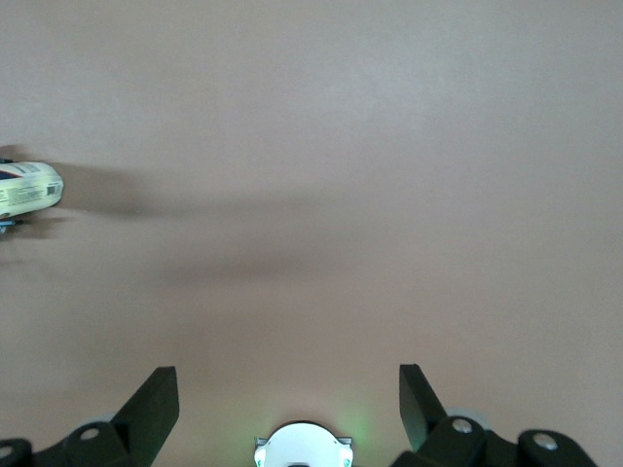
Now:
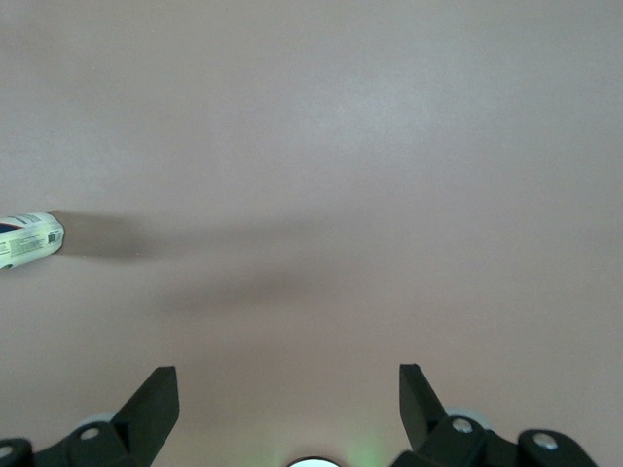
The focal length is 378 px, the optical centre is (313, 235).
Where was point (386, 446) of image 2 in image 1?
[376, 415]
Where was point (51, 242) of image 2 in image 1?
[50, 194]
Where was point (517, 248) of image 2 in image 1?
[522, 228]
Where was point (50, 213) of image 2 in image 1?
[49, 164]
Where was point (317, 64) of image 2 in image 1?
[332, 23]
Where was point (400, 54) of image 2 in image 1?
[420, 17]
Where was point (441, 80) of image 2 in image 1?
[460, 47]
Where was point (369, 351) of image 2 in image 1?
[365, 322]
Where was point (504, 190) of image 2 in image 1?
[515, 167]
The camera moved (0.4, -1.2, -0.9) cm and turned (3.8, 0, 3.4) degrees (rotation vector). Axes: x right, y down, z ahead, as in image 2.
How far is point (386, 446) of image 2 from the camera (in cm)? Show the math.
In image 1: (376, 415)
Lens distortion: small
Without the rotation = (376, 415) rotated by (-3.8, 0, -3.4) degrees = (390, 443)
Shift in x = 390 - 386 = 4 px, too small to triangulate
Depth by eye ≈ 68.3 cm
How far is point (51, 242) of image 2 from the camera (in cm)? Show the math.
In image 1: (50, 194)
Lens distortion: small
Without the rotation = (50, 194) rotated by (-3.8, 0, -3.4) degrees = (50, 235)
Shift in y = 235 - 242 = -7 px, too small to triangulate
Depth by eye ≈ 56.7 cm
